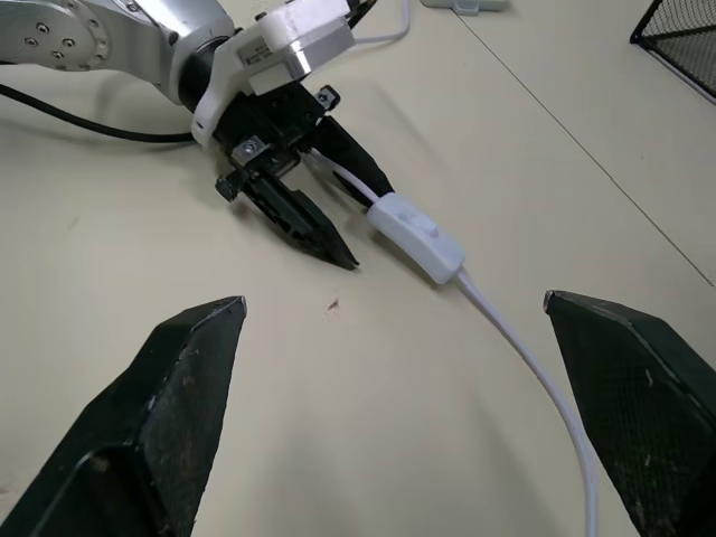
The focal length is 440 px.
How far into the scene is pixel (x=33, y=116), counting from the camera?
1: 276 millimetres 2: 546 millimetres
1
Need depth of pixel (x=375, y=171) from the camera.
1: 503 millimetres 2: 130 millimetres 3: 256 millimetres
3
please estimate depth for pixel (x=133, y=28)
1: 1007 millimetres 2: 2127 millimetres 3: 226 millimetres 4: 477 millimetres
3
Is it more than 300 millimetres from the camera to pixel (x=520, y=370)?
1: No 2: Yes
1
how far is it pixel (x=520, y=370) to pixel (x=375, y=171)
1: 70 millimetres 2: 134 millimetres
2
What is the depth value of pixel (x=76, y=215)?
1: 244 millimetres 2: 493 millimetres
1
